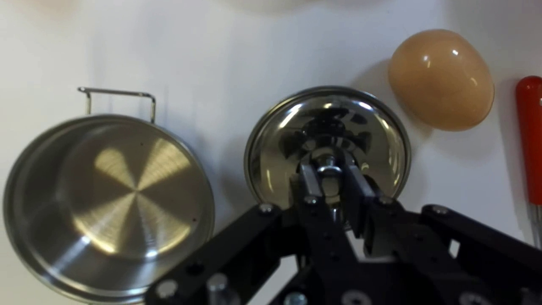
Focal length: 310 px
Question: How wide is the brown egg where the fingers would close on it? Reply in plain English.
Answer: Somewhere near 5.9 cm.

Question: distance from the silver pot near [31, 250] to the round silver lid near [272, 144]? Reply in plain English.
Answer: About 13.2 cm.

